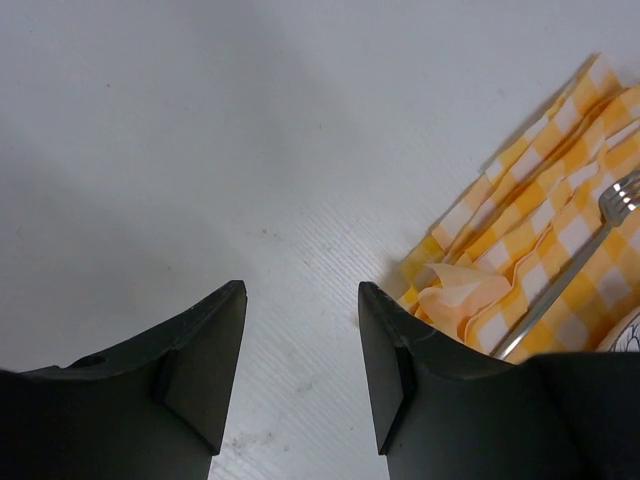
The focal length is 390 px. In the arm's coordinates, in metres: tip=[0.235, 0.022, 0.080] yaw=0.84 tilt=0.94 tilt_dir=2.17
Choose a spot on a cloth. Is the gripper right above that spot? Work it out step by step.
Cloth: at (525, 217)
Going straight down, the gripper lands at: (270, 275)
Gap right in the picture ~ 0.173 m
Gap up in the picture ~ 0.035 m
Picture right, in the arm's axes = (cos(yaw), sin(yaw)) = (cos(0.84), sin(0.84)) = (0.667, 0.745)
Picture up, in the arm's axes = (-sin(yaw), cos(yaw)) = (-0.745, 0.667)
Move = gap right * picture right + gap up * picture up = 0.173 * (0.667, 0.745) + 0.035 * (-0.745, 0.667) = (0.089, 0.152) m
New position = tip + move = (0.235, 0.022) + (0.089, 0.152) = (0.324, 0.174) m
Length of the move = sqrt(0.089**2 + 0.152**2) = 0.176 m
Lined up (within 0.02 m)? 0.176 >= 0.02, so no
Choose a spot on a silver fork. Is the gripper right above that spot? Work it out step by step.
Silver fork: at (618, 200)
Going straight down, the gripper lands at: (270, 275)
Gap right in the picture ~ 0.258 m
Gap up in the picture ~ 0.049 m
Picture right, in the arm's axes = (cos(yaw), sin(yaw)) = (cos(0.84), sin(0.84)) = (0.667, 0.745)
Picture up, in the arm's axes = (-sin(yaw), cos(yaw)) = (-0.745, 0.667)
Move = gap right * picture right + gap up * picture up = 0.258 * (0.667, 0.745) + 0.049 * (-0.745, 0.667) = (0.136, 0.225) m
New position = tip + move = (0.235, 0.022) + (0.136, 0.225) = (0.371, 0.247) m
Length of the move = sqrt(0.136**2 + 0.225**2) = 0.263 m
Lined up (within 0.02 m)? 0.263 >= 0.02, so no
